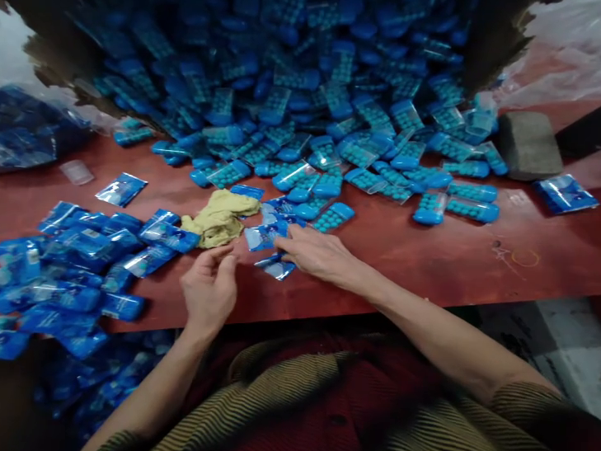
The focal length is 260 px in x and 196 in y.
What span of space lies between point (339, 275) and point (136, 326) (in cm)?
28.6

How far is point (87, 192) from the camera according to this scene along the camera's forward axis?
0.430m

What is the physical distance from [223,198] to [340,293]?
0.837 feet

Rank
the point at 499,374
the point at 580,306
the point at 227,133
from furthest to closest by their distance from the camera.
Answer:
the point at 580,306 > the point at 227,133 > the point at 499,374

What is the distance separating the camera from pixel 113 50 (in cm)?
35.9

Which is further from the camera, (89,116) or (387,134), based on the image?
(89,116)

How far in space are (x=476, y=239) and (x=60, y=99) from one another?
75.9 centimetres

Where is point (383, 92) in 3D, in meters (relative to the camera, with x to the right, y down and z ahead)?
(0.141, -0.300, 0.450)

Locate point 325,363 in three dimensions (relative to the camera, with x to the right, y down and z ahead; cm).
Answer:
(2.7, 20.3, 28.9)

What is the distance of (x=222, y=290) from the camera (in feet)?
0.909

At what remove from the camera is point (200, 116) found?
1.363 ft

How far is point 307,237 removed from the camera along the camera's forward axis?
33.3 centimetres

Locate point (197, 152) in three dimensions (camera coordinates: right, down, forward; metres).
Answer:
(-0.177, -0.167, 0.438)

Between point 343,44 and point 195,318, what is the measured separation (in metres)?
0.534

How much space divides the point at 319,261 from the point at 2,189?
58.1cm

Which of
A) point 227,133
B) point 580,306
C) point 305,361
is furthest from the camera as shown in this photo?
point 580,306

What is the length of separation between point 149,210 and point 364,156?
36.5cm

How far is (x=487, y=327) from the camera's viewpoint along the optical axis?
0.980m

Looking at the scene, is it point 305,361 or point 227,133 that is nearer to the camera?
point 305,361

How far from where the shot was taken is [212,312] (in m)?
0.268

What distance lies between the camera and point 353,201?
411 mm

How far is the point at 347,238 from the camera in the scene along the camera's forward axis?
1.283 feet
